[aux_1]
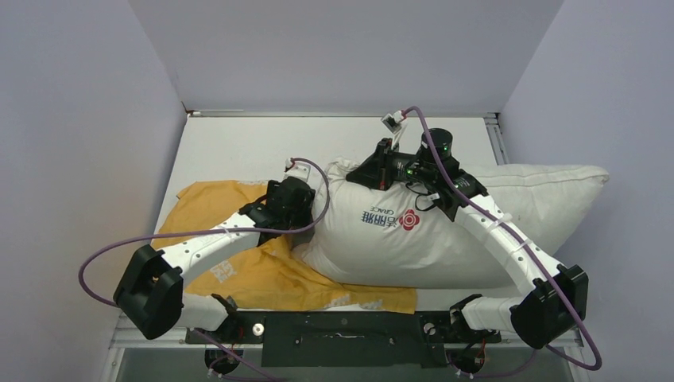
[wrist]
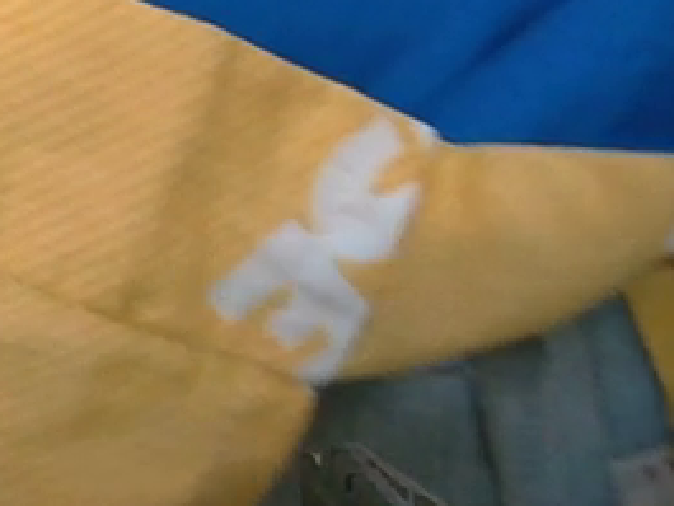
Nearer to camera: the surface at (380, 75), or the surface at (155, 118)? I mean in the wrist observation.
The surface at (155, 118) is closest.
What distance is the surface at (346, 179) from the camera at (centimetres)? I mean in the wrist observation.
It's about 16.0 cm away.
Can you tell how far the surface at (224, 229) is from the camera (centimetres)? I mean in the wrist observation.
15.5 cm from the camera.
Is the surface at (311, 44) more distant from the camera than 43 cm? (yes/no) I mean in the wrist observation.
No.
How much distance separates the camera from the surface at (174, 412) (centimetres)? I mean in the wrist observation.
Looks like 15.6 cm.
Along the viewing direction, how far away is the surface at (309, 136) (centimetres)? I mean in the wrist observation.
Maybe 15.9 cm.
